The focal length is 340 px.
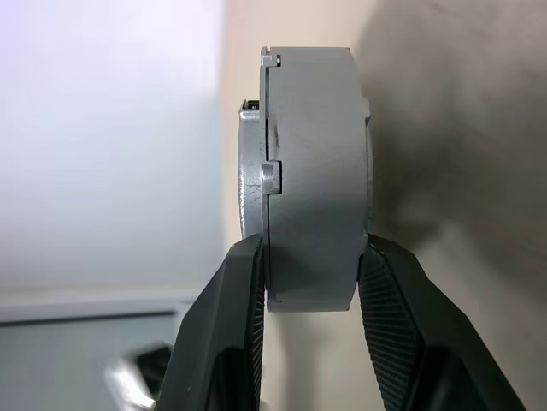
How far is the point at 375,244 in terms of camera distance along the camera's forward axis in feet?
0.269

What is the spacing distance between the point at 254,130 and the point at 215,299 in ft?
0.154

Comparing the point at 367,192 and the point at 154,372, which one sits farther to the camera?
the point at 154,372

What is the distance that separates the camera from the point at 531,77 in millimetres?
76

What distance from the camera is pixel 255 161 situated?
9.0cm

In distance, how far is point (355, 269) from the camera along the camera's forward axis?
0.286 feet

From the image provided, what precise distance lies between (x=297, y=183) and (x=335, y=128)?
17mm

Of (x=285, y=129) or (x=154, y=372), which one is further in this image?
(x=154, y=372)

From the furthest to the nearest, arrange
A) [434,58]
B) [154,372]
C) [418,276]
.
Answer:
[154,372]
[434,58]
[418,276]

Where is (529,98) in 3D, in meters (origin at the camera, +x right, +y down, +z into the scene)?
(0.059, -0.025, 0.076)

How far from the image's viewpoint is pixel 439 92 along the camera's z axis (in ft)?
0.334

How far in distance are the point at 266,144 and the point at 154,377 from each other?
0.746 feet

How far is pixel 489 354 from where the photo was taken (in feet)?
0.194

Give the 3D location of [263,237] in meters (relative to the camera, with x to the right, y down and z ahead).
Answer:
(-0.002, 0.008, 0.086)

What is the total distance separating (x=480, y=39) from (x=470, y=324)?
0.073 meters

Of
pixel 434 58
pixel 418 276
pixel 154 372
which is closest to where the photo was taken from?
pixel 418 276

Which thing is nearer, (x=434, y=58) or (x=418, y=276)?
(x=418, y=276)

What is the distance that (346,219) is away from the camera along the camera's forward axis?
0.271 ft

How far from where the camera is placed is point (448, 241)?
100mm

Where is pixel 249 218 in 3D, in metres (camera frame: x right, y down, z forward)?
(-0.006, 0.003, 0.091)

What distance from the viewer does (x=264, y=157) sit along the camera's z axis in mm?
83

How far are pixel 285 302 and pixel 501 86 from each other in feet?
0.260

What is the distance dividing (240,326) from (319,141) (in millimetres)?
47
